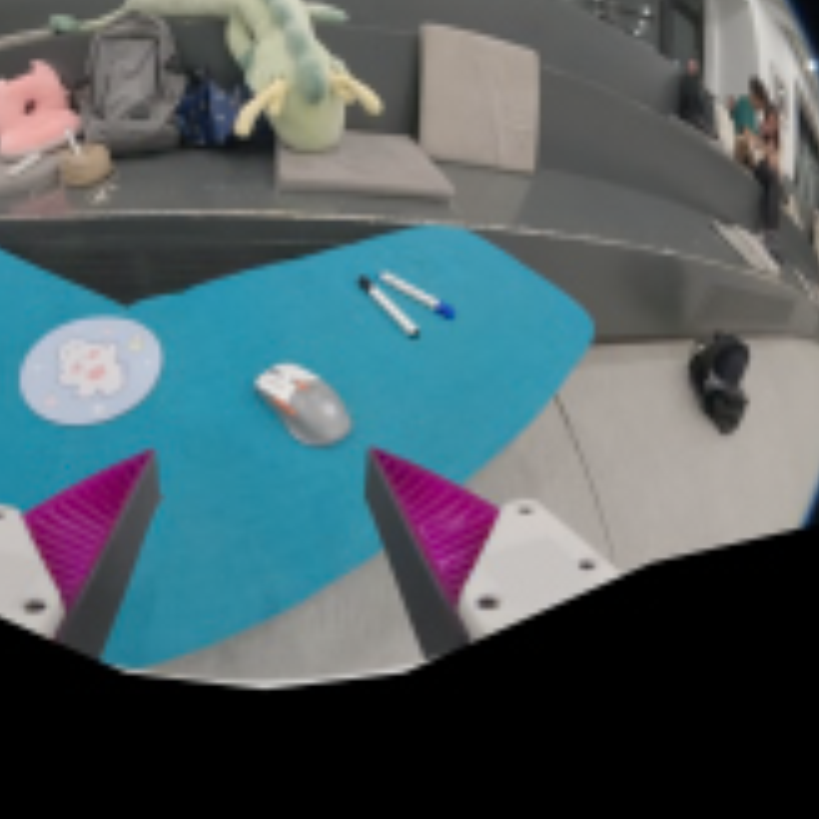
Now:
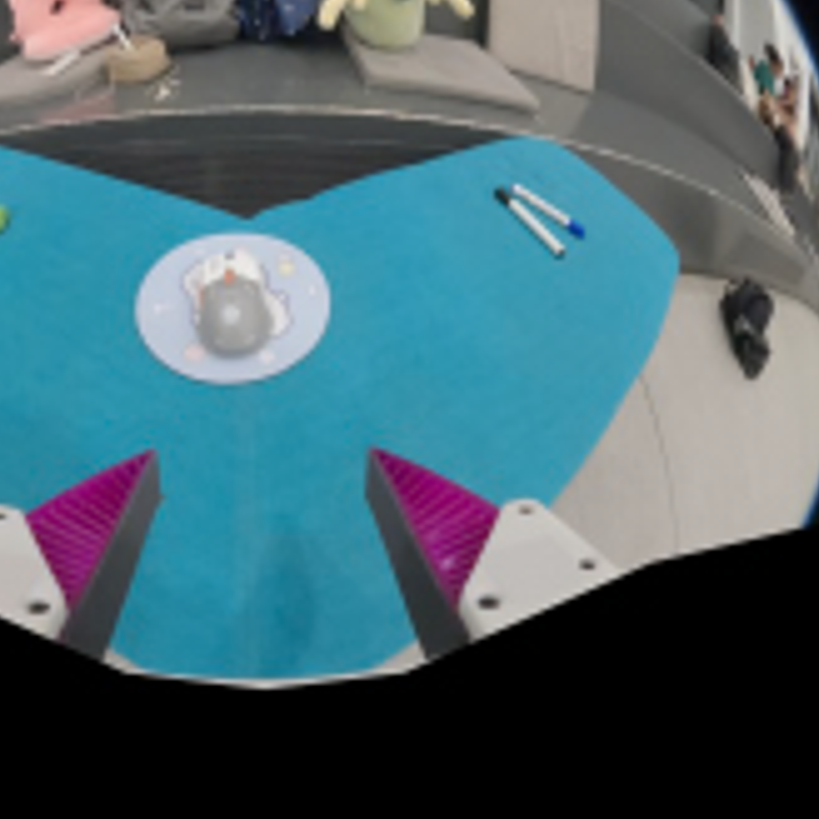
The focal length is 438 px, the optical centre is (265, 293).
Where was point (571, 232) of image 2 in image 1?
[438, 313]
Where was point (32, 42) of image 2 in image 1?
[6, 139]
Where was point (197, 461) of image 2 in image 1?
[31, 475]
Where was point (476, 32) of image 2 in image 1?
[411, 125]
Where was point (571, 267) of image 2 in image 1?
[430, 344]
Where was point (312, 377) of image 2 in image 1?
[129, 427]
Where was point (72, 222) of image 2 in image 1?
out of view
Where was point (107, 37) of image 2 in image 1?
[62, 142]
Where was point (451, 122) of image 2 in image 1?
[349, 218]
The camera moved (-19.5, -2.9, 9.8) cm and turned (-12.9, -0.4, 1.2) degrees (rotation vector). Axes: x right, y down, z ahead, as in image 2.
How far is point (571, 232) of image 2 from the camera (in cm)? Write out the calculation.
Same point in image 1: (438, 313)
Lens distortion: too large to triangulate
Depth ≈ 55.6 cm
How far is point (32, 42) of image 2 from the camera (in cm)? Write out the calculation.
Same point in image 1: (6, 139)
Lens distortion: too large to triangulate
Depth ≈ 92.5 cm
